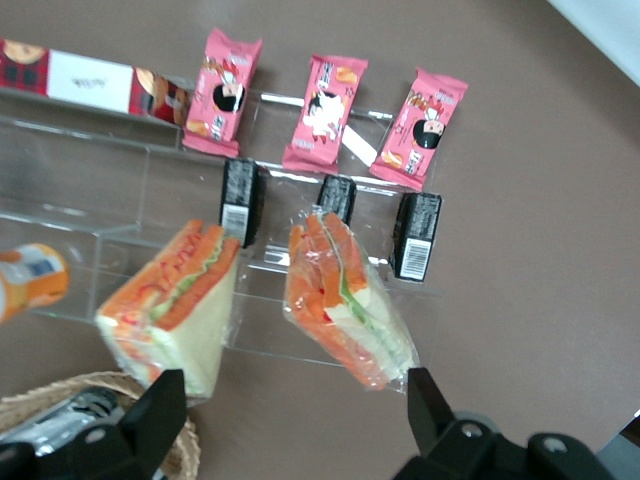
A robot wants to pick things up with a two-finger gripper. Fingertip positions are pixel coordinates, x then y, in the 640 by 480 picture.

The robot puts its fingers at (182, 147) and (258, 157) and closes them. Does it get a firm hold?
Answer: No

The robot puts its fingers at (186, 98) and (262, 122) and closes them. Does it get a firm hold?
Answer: Yes

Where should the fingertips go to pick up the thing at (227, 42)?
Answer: [[188, 98], [265, 110]]

